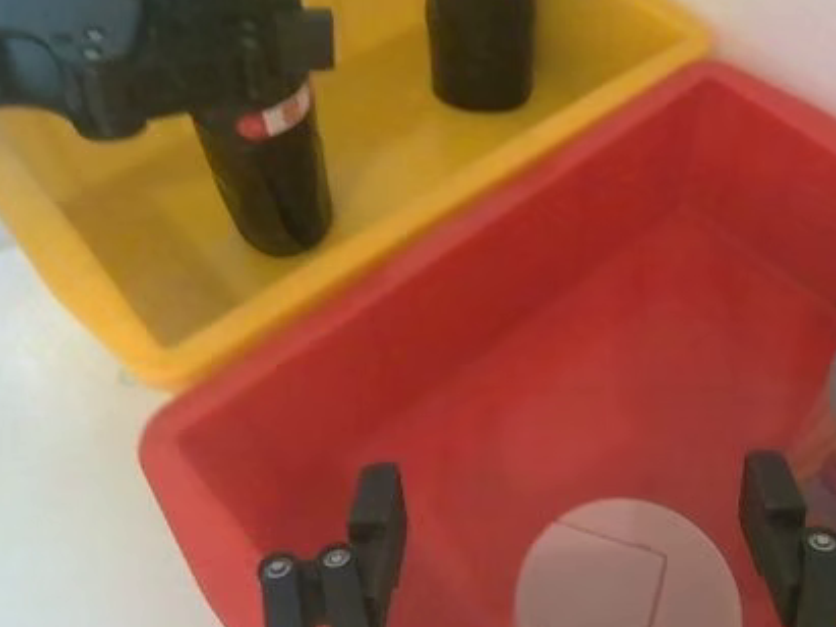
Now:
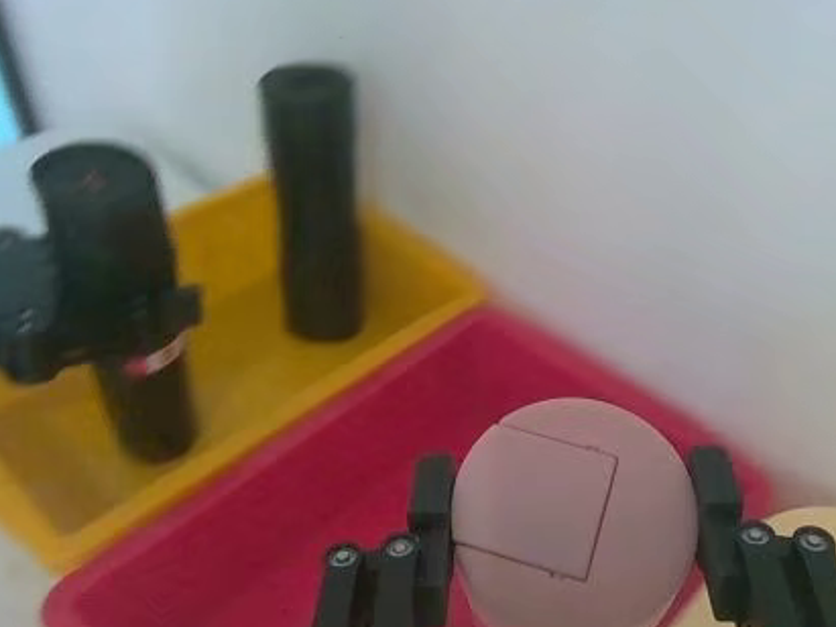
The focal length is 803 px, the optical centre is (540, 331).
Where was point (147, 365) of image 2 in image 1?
[265, 124]
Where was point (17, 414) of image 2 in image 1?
[121, 191]
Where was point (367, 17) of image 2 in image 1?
out of view
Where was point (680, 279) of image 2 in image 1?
out of view
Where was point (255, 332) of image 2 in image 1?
[398, 99]
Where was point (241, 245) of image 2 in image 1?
out of view
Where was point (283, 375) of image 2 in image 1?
[434, 153]
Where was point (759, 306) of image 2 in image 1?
out of view
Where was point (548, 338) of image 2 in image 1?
[804, 106]
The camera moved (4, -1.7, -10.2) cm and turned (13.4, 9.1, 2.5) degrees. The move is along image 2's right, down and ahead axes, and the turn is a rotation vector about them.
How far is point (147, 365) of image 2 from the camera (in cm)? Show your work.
In image 1: (265, 124)
Lens distortion: small
Without the rotation = (265, 124) rotated by (-13.4, -9.1, -2.5) degrees = (119, 324)
Disparity in y = 324 - 365 = -41 px
Pixels from centre = 324 - 331 = -7 px
Depth = (focal length × move down - pixels from centre × move ahead) / disparity = (803 × (-1.7) - (-7) × (-10.2)) / (-41) = (-1365.1 - 71.4) / (-41) = -1436.5 / (-41) = 35.0 cm
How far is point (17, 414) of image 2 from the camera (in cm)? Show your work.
In image 1: (121, 191)
Lens distortion: small
Without the rotation = (121, 191) rotated by (-13.4, -9.1, -2.5) degrees = (-54, 399)
Disparity in x = -54 - 17 = -71 px
Pixels from centre = -54 - 540 = -594 px
Depth = (focal length × move right - pixels from centre × move ahead) / disparity = (803 × 4 - (-594) × (-10.2)) / (-71) = (3212 - 6058.8) / (-71) = -2846.8 / (-71) = 40.1 cm
